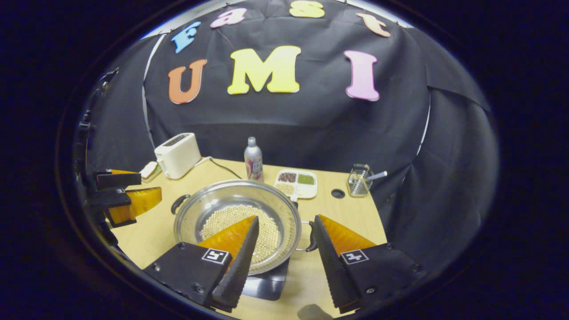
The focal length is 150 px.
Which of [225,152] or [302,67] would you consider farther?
[225,152]

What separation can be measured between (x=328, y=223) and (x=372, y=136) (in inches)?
26.35

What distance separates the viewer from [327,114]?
604 millimetres

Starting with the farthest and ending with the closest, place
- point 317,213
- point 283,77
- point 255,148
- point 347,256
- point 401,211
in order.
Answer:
1. point 401,211
2. point 283,77
3. point 255,148
4. point 317,213
5. point 347,256

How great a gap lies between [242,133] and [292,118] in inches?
10.79

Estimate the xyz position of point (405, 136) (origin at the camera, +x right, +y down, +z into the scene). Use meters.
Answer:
(0.650, -0.166, 0.557)

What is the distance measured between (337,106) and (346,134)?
0.519 ft

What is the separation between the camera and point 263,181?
57.6 cm

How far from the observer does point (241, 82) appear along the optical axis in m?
0.567

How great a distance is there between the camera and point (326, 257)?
0.268 feet

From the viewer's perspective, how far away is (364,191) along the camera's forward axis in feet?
1.529

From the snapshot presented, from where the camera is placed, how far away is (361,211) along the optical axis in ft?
1.360

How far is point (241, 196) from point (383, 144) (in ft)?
2.351

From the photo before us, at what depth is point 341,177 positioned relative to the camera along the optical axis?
59.6 cm

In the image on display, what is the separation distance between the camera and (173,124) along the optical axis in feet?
2.317

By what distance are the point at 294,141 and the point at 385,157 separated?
0.518 meters

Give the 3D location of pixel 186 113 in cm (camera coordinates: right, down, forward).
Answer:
(-59.9, -34.7, 66.1)

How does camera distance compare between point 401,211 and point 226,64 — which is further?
point 401,211

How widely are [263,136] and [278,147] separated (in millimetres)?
99

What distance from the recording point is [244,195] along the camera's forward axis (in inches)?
14.06

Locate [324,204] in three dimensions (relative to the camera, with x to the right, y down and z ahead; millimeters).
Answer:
(132, 157, 452)

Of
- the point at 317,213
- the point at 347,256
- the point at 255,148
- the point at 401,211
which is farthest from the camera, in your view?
the point at 401,211

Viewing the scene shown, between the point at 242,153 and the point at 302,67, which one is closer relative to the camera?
the point at 302,67
